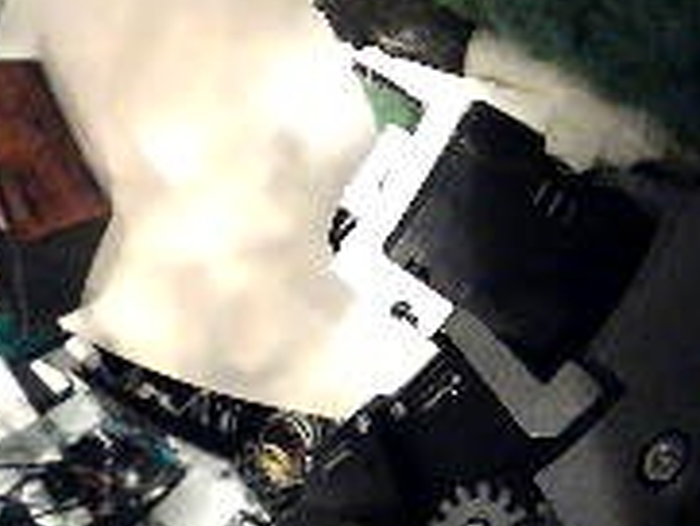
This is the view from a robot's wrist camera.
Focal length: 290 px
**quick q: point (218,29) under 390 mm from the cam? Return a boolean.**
True

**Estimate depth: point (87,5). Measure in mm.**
180 mm.

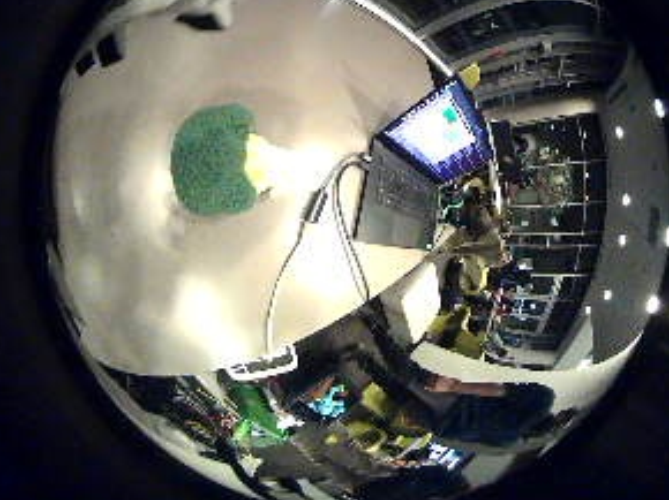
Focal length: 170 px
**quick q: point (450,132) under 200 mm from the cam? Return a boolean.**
False

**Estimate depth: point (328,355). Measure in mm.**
1247 mm.

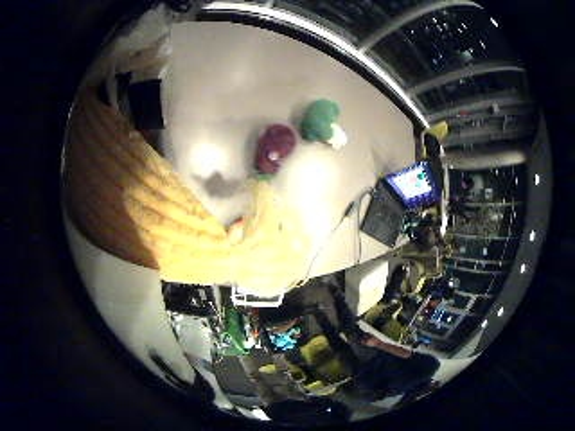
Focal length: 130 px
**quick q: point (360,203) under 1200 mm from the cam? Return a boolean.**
True

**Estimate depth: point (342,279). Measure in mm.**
1262 mm.

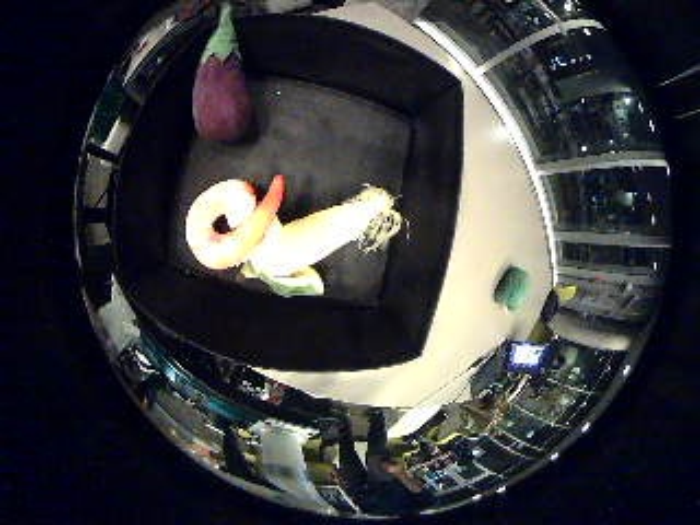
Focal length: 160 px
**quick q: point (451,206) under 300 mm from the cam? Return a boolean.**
True

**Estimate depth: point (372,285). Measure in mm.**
268 mm.

